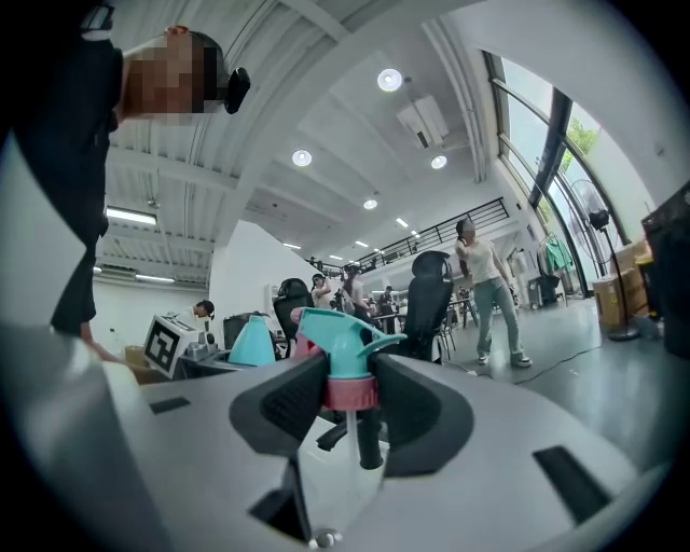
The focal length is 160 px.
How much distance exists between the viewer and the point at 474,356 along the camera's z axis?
1.72 m

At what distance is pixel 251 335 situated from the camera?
207 millimetres

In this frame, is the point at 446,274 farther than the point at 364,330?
Yes

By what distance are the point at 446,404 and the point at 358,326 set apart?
0.233 ft

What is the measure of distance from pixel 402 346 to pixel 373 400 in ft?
3.05

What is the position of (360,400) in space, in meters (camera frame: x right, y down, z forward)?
(0.007, 0.082, 0.091)

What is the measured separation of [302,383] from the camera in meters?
0.08

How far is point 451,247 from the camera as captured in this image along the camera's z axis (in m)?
4.67

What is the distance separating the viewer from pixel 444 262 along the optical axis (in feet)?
2.92

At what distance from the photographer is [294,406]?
0.232 ft

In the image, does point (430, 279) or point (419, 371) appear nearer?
point (419, 371)

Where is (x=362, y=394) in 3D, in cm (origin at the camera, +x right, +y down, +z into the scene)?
(0.8, 7.8, 9.3)

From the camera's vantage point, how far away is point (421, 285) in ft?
2.68

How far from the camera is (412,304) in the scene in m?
0.83

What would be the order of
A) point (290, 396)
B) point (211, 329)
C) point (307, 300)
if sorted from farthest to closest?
point (211, 329) > point (307, 300) > point (290, 396)

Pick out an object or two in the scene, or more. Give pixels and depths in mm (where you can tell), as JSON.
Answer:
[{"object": "thin dip tube", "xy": [352, 444]}, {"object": "pink collar", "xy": [350, 391], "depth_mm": 93}]

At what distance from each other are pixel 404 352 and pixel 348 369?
3.105ft

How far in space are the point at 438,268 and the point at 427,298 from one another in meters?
0.19
